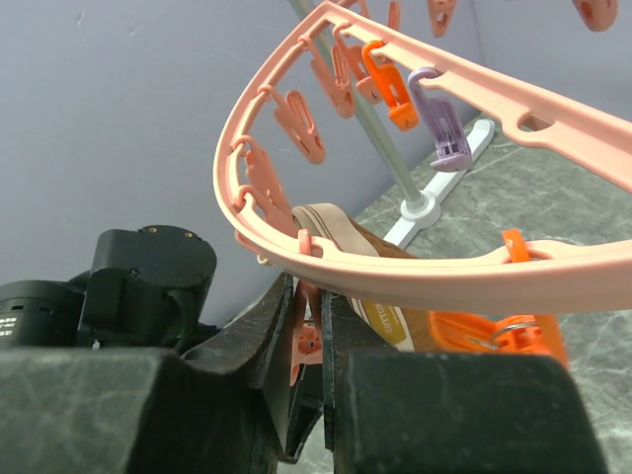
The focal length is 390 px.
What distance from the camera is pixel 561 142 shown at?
0.104 metres

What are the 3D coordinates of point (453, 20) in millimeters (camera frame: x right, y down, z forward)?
(210, -347, 621)

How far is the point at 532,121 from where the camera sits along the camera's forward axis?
11.6 cm

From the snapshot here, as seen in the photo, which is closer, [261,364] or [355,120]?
[261,364]

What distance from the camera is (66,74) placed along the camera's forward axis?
44.8cm

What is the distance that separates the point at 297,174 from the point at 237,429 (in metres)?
0.592

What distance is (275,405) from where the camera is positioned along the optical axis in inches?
3.51

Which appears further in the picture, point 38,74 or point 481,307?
point 38,74

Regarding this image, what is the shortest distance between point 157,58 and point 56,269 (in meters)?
0.335

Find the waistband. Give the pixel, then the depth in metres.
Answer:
(341, 222), 0.206 metres

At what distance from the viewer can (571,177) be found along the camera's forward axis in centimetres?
52.1

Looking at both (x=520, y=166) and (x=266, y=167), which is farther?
(x=520, y=166)

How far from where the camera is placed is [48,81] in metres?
0.445

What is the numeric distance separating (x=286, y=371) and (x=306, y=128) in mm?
175

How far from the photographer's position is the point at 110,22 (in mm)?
439

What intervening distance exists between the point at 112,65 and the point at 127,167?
13.0 centimetres

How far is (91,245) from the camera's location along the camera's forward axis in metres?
0.561

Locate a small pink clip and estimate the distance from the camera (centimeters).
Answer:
(308, 331), 14.9 centimeters

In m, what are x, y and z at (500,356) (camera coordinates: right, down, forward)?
(0.015, 0.010, 0.033)

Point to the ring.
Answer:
(425, 267)
